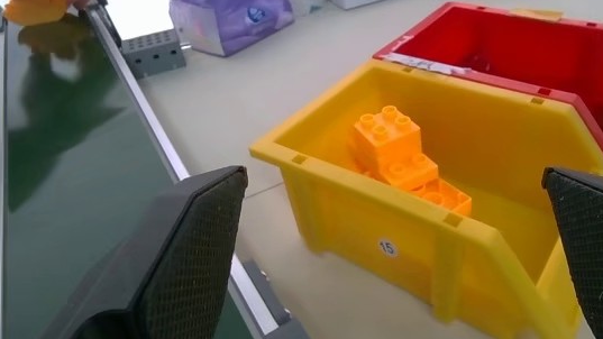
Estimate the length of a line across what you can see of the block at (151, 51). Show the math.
True size ≈ 4.6 cm
Opposite edges: (147, 35), (158, 72)
Size in the image = sqrt((158 - 147)^2 + (72 - 35)^2) = 39 px
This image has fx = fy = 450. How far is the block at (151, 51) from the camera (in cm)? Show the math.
Depth = focal length * true size / size in the image = 450 * 4.6 / 39 = 53.1 cm
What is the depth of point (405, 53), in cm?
33.3
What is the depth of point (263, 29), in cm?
54.8
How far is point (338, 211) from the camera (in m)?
0.241
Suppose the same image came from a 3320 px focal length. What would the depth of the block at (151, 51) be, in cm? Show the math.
Depth = focal length * true size / size in the image = 3320 * 4.6 / 39 = 391.6 cm
